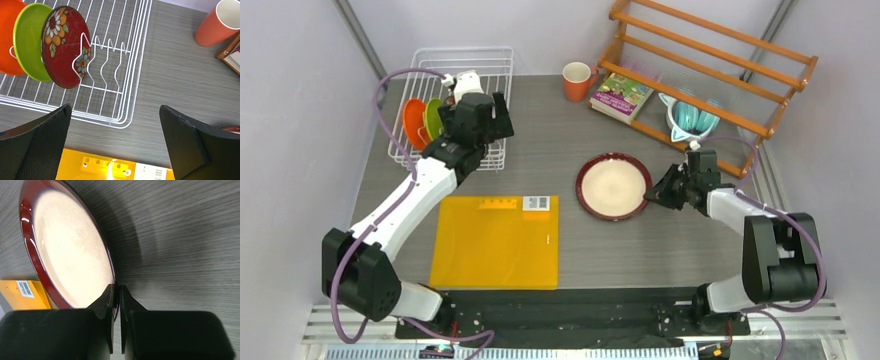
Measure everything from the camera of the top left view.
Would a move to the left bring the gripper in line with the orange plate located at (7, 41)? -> yes
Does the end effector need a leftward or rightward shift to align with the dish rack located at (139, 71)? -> right
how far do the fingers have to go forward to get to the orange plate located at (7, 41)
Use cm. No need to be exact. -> 17cm
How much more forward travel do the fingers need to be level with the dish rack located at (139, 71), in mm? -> 201mm
